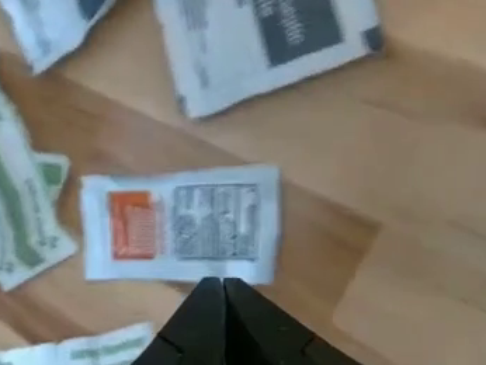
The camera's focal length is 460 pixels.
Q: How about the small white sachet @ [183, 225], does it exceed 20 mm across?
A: Yes
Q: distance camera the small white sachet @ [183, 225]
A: 0.133 m
